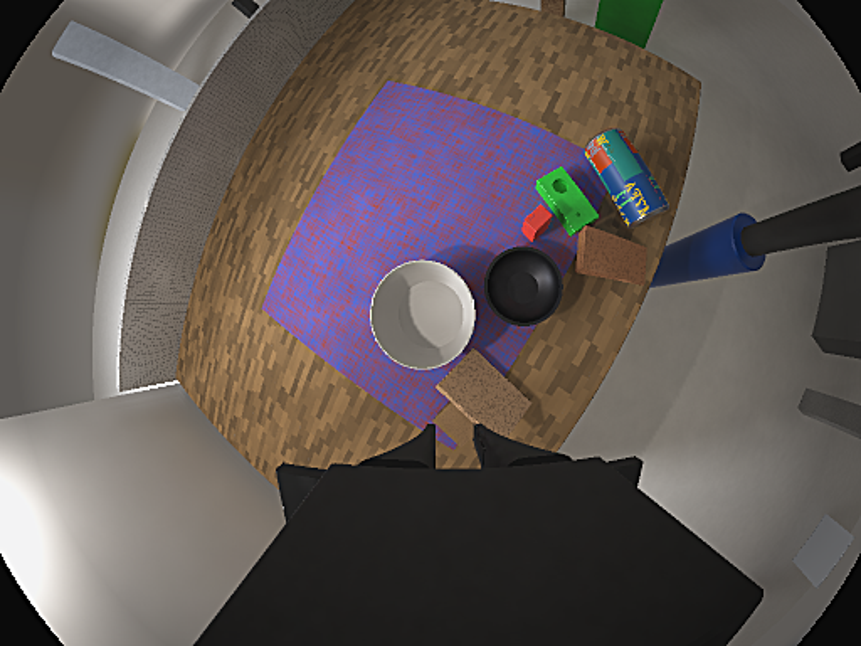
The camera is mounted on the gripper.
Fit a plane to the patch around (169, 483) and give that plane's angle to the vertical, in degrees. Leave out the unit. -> 0
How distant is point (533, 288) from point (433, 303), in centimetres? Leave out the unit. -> 13
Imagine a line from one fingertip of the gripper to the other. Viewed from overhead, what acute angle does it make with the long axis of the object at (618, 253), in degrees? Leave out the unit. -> 8
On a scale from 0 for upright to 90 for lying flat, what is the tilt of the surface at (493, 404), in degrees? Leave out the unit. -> 51
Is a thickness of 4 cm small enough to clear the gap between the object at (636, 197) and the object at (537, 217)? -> Yes
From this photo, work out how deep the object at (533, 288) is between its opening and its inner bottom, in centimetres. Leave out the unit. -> 3
